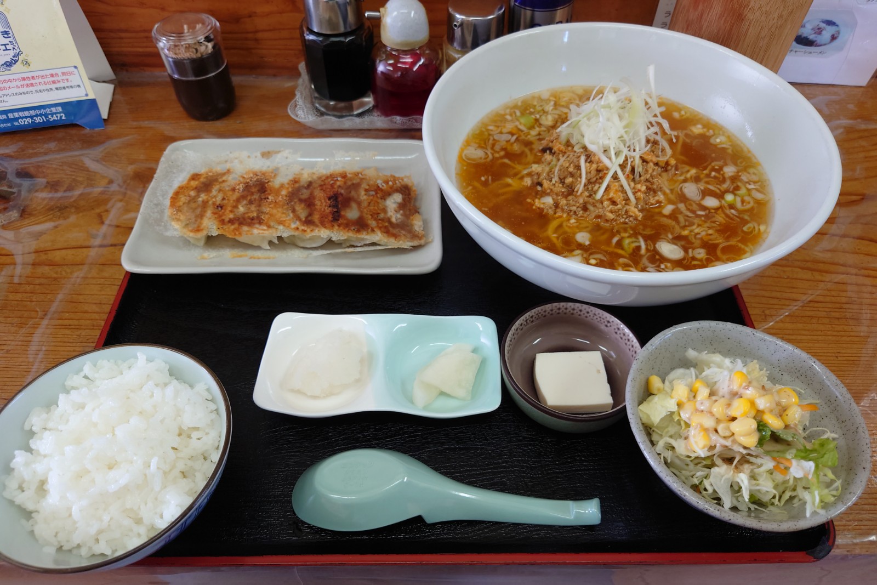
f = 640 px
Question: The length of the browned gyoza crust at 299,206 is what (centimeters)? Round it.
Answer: 17 cm

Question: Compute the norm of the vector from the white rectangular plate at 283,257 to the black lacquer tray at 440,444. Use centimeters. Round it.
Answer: 16 cm

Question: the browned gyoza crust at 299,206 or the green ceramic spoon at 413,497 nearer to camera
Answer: The green ceramic spoon

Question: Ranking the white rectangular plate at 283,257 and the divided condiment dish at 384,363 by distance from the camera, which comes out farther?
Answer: The white rectangular plate

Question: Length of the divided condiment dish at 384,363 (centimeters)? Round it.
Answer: 14 cm

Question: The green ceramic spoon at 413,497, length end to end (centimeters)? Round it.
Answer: 15 cm

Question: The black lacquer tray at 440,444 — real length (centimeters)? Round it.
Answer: 40 cm

